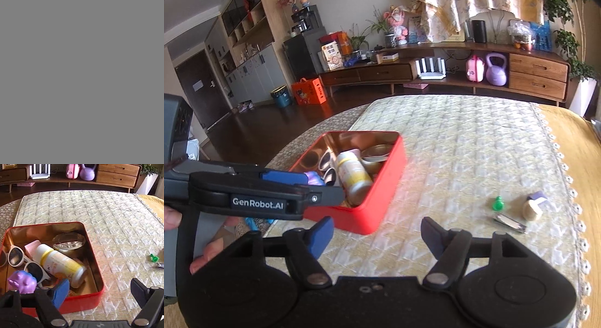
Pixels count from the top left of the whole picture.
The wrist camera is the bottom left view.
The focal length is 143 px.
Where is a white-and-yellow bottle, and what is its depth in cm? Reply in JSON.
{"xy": [62, 264], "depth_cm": 24.5}
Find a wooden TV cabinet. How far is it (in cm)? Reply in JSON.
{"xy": [59, 179], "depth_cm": 150.9}
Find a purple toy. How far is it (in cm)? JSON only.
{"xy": [23, 281], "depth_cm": 20.1}
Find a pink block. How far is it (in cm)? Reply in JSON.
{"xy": [31, 248], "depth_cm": 30.1}
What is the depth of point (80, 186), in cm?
168.6
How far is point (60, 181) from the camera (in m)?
1.50
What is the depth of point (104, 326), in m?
0.06
